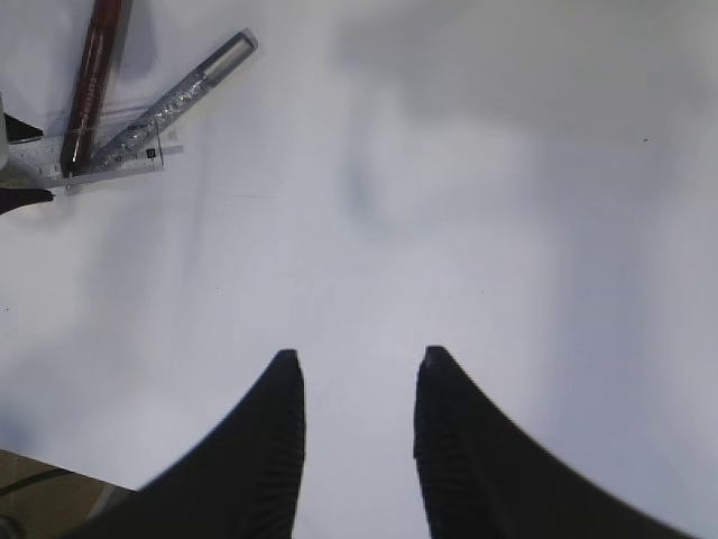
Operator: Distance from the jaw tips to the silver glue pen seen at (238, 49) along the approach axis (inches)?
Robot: 8.9
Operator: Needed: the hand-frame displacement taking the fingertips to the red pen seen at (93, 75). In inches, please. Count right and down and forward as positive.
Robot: (-5.8, -1.2, 9.5)
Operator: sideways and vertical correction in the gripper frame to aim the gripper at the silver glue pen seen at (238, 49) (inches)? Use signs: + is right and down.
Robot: (-2.4, -1.8)
